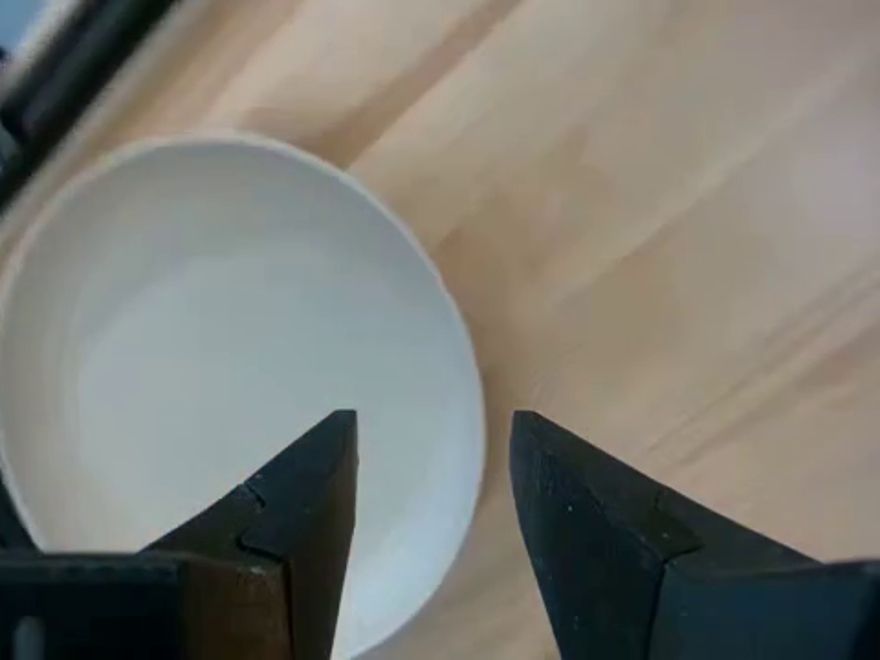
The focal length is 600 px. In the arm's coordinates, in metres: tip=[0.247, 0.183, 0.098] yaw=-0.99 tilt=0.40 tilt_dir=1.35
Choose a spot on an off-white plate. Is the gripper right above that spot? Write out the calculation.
Off-white plate: at (226, 303)
Where the gripper would land: (502, 368)
Gap right in the picture ≈ -0.111 m
Gap up in the picture ≈ 0.024 m
Picture right, in the arm's axes = (cos(yaw), sin(yaw)) = (cos(-0.99), sin(-0.99)) = (0.549, -0.836)
Picture up, in the arm's axes = (-sin(yaw), cos(yaw)) = (0.836, 0.549)
Move = gap right × picture right + gap up × picture up = -0.111 × (0.549, -0.836) + 0.024 × (0.836, 0.549) = (-0.041, 0.106) m
New position = tip + move = (0.247, 0.183) + (-0.041, 0.106) = (0.206, 0.289) m
Distance to move = √((-0.041)² + 0.106²) = 0.114 m
Lined up (within 0.02 m)? 0.114 ≥ 0.02, so no
